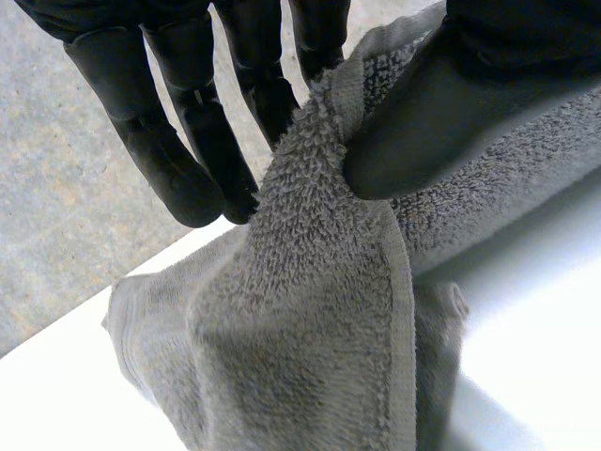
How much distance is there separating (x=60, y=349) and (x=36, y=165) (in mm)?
255

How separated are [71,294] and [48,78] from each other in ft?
1.021

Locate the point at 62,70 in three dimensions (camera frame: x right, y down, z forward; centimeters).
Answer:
(-32.6, -21.5, 49.8)

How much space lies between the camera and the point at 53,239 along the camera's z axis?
535 mm

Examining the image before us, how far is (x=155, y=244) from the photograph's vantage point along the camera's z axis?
23.23 inches

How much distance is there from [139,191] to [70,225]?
109 mm

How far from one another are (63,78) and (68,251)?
0.245m

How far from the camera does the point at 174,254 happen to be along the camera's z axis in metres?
0.556

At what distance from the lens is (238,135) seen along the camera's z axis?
0.605m

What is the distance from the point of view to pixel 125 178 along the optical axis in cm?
55.4

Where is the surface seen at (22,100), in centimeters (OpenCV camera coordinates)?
(-37.3, -17.2, 48.8)

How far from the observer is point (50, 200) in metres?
0.524

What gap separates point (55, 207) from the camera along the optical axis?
20.79 inches

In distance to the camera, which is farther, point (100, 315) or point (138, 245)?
point (138, 245)

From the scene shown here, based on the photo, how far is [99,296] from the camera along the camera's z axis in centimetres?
55.7

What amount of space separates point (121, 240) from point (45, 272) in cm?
11.3

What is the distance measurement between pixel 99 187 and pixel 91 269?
0.127 meters

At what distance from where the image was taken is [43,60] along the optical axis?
0.488 meters

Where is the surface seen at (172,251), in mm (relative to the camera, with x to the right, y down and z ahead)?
(-201, 35, 572)
